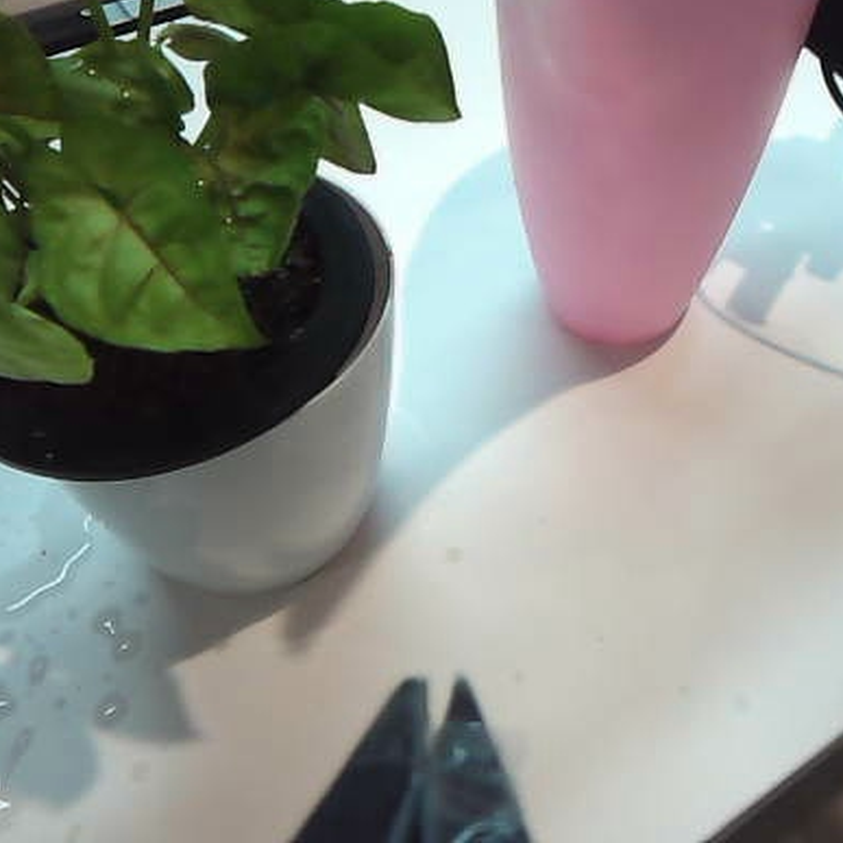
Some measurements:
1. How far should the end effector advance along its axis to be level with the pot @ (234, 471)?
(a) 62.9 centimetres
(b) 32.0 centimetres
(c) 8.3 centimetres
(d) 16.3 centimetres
d
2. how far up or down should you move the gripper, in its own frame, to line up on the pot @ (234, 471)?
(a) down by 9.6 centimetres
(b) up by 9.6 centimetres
a
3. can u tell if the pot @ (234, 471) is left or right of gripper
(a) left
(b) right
a
